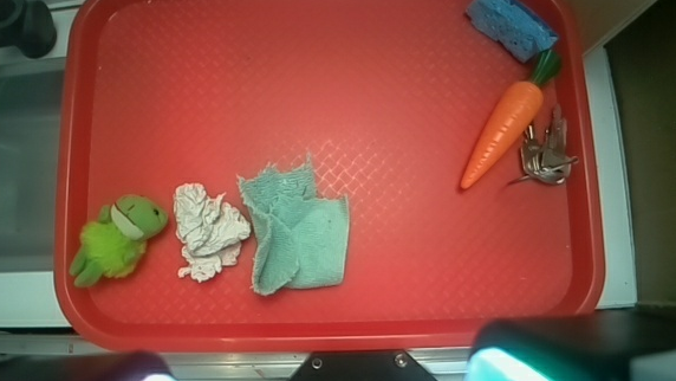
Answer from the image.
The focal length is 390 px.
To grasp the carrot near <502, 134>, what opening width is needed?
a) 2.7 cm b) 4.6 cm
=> a)
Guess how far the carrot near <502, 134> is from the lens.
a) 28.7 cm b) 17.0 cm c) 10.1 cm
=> a)
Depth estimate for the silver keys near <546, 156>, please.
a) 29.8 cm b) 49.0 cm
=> a)
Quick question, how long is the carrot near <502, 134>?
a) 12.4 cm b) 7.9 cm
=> a)
